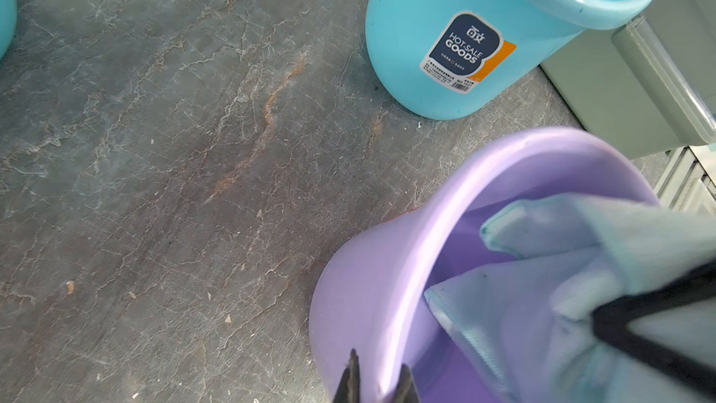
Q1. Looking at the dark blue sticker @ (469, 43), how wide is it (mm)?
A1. About 37 mm, judging by the image.

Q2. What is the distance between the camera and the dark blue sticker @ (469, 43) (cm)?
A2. Somewhere near 22.0 cm.

